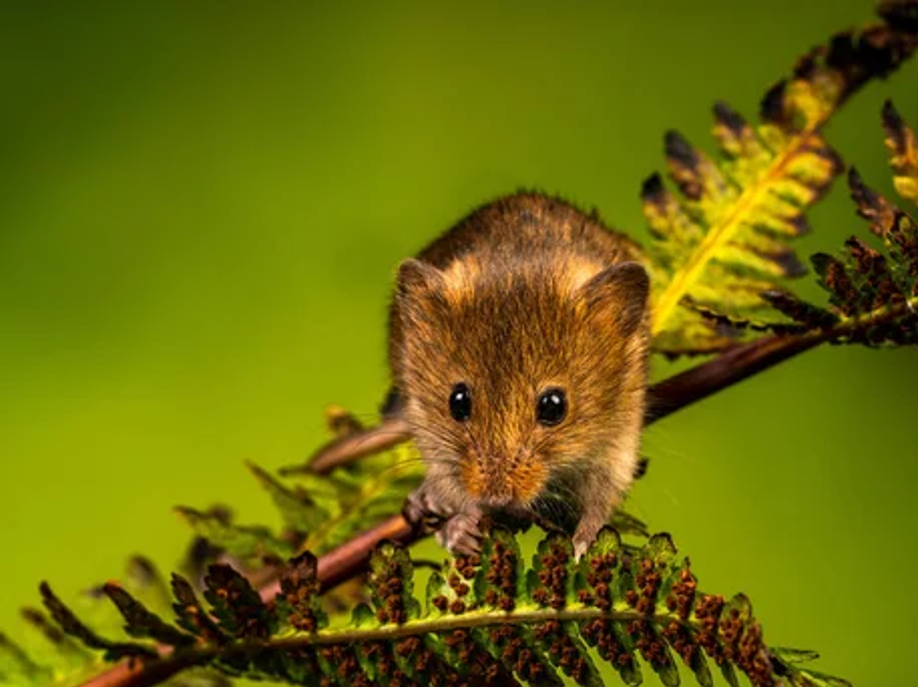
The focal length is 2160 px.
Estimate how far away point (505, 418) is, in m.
0.240
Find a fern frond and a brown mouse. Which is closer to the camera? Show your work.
Fern frond: at (521, 643), depth ≈ 18.9 cm
Brown mouse: at (523, 370), depth ≈ 24.4 cm
Compare the depths: 18.9 < 24.4
Closer: fern frond
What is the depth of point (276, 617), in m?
0.195
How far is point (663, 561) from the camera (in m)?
0.183
